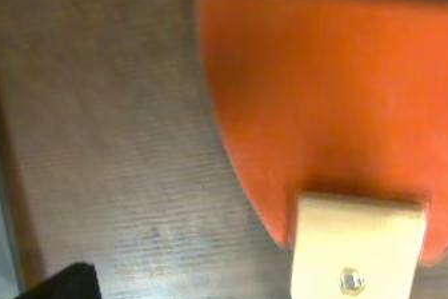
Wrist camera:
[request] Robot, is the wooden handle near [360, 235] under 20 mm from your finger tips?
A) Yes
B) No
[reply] B
